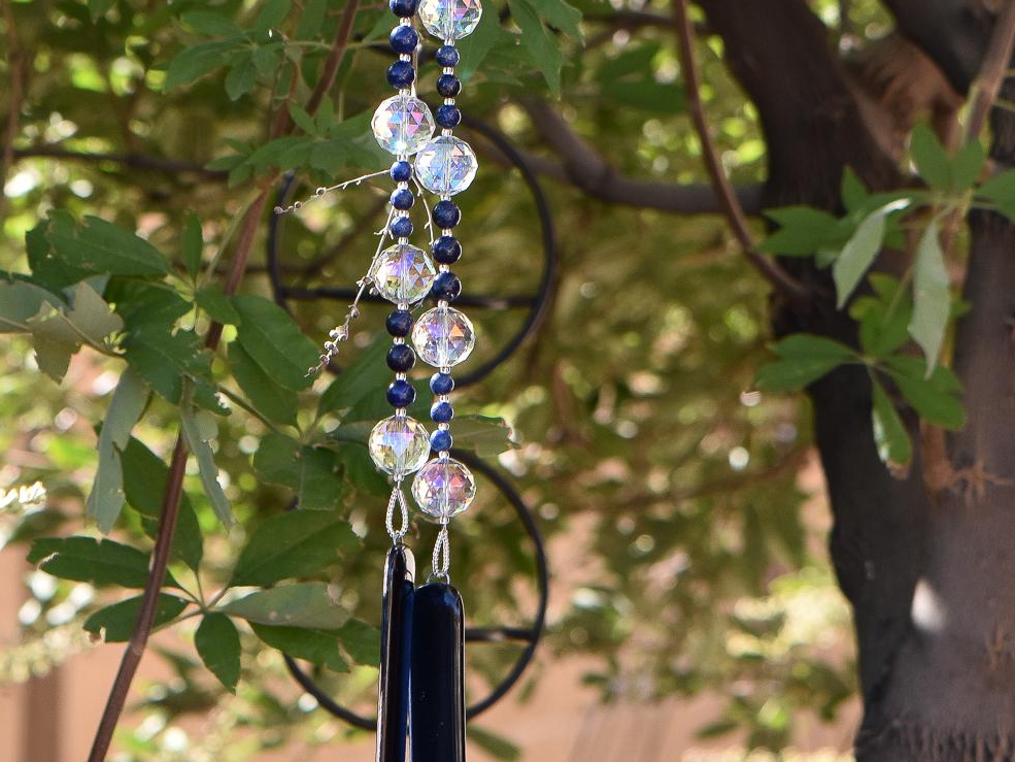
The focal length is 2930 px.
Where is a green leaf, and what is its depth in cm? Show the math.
Location: (932, 294)
Edges: (929, 370), (934, 219)
Size in the image = sqrt((934 - 929)^2 + (370 - 219)^2) = 151 px
Physical size: about 4.2 cm
Depth = focal length * physical size / size in the image = 2930 * 4.2 / 151 = 81.5 cm
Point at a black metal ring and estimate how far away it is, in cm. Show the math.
Location: (472, 301)
Edges: (267, 265), (555, 259)
Size in the image = sqrt((555 - 267)^2 + (265 - 259)^2) = 288 px
Physical size: about 8.3 cm
Depth = focal length * physical size / size in the image = 2930 * 8.3 / 288 = 84.4 cm
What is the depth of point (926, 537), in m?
0.960
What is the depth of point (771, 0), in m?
1.027
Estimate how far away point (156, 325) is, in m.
0.743
